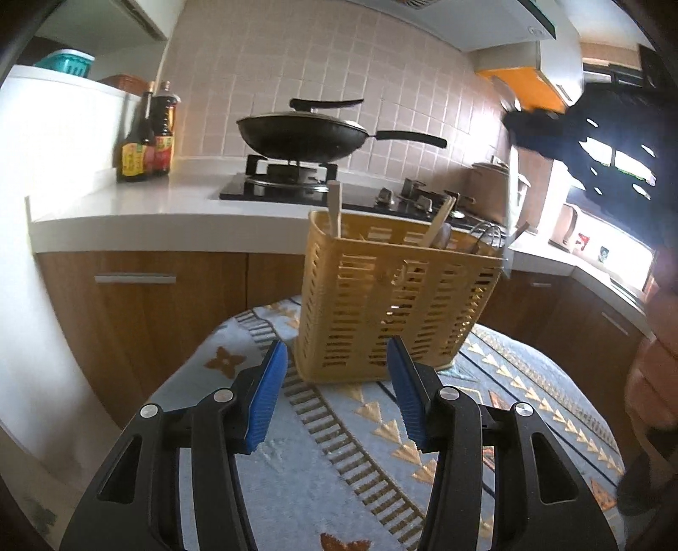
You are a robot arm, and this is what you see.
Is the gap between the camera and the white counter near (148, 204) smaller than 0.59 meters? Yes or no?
Yes.
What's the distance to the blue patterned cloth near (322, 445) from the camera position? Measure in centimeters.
Approx. 17.5 centimeters.
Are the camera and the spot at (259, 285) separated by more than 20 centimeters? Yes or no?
Yes.
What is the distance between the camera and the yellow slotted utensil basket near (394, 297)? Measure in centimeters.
Approx. 19.6 centimeters.
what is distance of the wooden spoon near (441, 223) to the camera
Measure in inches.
Approx. 9.5 inches.
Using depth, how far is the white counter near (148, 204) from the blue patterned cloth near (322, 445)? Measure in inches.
Approx. 14.6 inches.
